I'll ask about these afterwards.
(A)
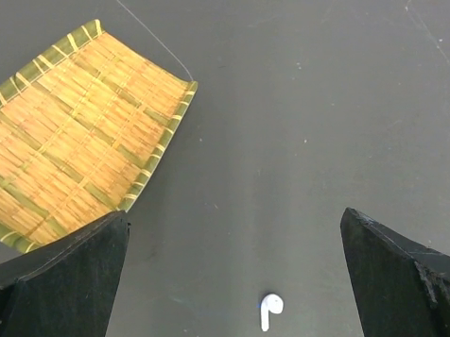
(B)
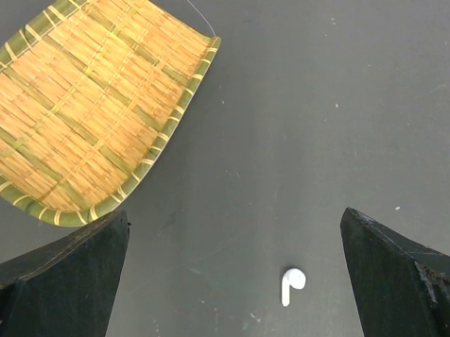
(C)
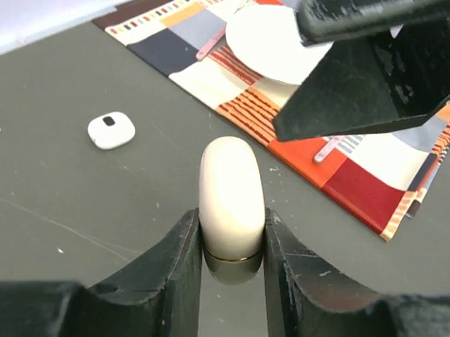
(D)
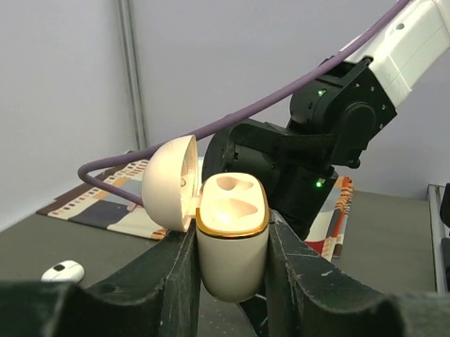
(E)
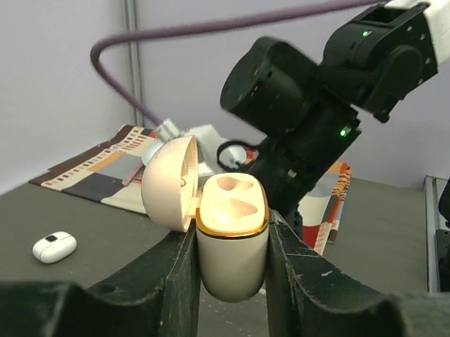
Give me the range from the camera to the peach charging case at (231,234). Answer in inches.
4.1 inches
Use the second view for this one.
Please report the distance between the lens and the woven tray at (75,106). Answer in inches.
13.1 inches
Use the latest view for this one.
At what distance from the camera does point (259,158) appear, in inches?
13.7 inches
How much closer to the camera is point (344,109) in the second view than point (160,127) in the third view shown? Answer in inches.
6.4 inches
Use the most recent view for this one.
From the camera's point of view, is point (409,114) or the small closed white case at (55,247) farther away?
point (409,114)
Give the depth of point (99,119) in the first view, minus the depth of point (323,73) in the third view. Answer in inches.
6.6 inches
